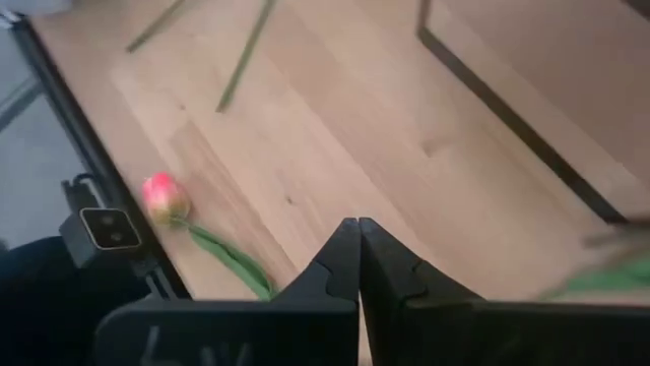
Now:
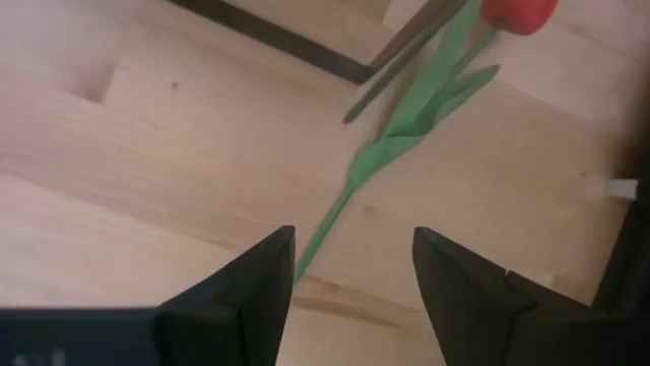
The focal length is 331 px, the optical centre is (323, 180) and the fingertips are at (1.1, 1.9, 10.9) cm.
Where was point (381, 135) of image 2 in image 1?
[614, 268]
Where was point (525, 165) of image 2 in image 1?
out of view
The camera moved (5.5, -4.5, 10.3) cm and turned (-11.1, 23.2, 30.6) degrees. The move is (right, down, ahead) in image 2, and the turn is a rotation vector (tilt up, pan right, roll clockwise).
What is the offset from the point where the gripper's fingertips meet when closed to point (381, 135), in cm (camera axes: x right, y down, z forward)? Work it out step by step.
Match in image 1: (614, 268)
Lens distortion: too large to triangulate
Estimated depth ≈ 17.8 cm
Right of the camera = (x - centre x) · depth / focal length = (381 - 323) · 17.8 / 331 = 3.1 cm
Down from the camera = (y - centre y) · depth / focal length = (135 - 180) · 17.8 / 331 = -2.4 cm
Offset = (right, down, depth) - fingertips = (3.1, -2.4, 17.8) - (1.1, 1.9, 10.9) = (2.0, -4.3, 6.9) cm
Between the fingers? no
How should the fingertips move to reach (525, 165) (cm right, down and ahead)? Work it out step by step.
Match in image 1: out of view, so can't triangulate
Estimated depth ≈ 19.0 cm
Right of the camera = (x - centre x) · depth / focal length = (525 - 323) · 19.0 / 331 = 11.6 cm
Down from the camera = (y - centre y) · depth / focal length = (165 - 180) · 19.0 / 331 = -0.9 cm
Offset = (right, down, depth) - fingertips = (11.6, -0.9, 19.0) - (1.1, 1.9, 10.9) = (10.5, -2.8, 8.1) cm
Between the fingers? no
